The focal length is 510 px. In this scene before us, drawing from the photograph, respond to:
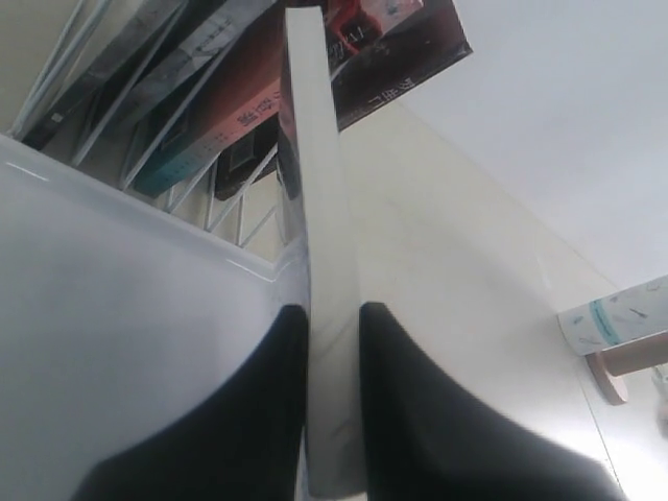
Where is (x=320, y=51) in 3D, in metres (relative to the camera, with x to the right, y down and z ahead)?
(-0.003, -0.049, 0.143)

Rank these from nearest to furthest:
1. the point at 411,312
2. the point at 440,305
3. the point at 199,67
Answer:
the point at 199,67 → the point at 411,312 → the point at 440,305

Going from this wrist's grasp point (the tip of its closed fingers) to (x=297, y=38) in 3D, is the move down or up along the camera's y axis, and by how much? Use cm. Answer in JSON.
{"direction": "up", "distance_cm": 8.5}

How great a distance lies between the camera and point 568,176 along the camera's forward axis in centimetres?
103.7

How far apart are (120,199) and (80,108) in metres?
0.069

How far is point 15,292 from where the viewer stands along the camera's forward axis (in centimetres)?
25.2

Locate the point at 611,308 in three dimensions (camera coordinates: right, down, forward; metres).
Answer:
(0.464, 0.135, 0.862)

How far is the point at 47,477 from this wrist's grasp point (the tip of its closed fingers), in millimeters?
182

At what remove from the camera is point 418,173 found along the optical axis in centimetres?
73.4

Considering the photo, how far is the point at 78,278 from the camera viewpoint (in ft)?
0.919

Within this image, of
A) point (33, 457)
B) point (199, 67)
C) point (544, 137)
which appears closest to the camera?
point (33, 457)

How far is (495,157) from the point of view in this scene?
3.139ft

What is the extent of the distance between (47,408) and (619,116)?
964 mm

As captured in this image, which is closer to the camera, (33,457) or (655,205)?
(33,457)

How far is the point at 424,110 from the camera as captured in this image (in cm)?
83.8

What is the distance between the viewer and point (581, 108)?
0.881 meters

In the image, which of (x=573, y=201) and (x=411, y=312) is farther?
(x=573, y=201)

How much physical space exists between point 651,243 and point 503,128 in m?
0.686

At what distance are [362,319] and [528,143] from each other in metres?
0.920

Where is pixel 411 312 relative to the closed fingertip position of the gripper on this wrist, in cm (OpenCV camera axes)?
(8.2, 5.8, 41.7)

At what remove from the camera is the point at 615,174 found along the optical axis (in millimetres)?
1049

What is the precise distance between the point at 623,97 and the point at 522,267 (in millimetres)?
330

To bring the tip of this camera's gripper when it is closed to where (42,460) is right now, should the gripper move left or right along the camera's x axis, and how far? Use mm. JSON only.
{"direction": "left", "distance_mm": 129}

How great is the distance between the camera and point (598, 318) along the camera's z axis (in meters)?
0.870

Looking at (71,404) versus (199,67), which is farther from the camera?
(199,67)

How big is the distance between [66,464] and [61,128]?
0.191m

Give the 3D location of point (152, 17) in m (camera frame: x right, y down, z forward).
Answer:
(-0.083, -0.097, 0.240)
